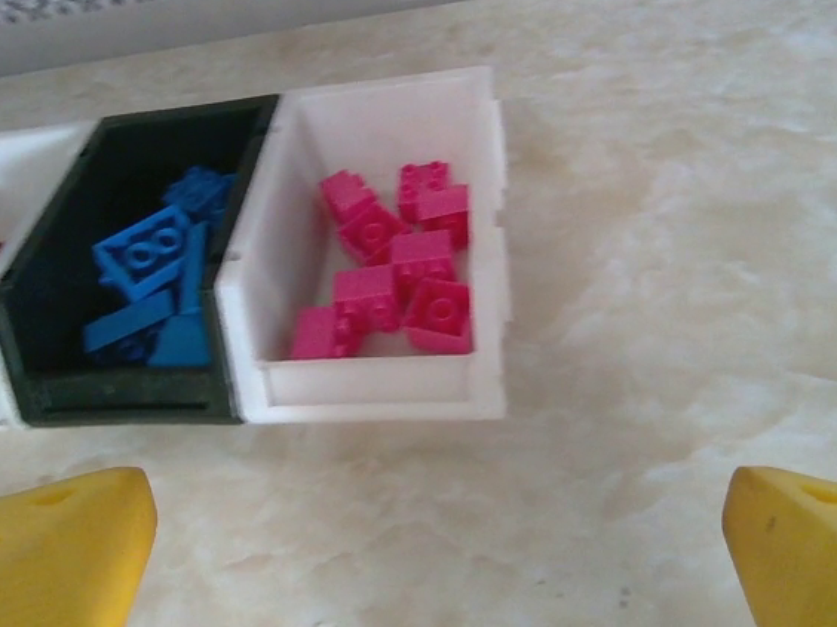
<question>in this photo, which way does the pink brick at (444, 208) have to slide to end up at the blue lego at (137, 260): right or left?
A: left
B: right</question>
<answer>A</answer>
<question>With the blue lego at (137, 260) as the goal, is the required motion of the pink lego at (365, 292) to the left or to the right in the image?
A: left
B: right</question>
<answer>A</answer>
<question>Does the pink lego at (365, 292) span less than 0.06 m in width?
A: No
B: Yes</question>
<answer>B</answer>
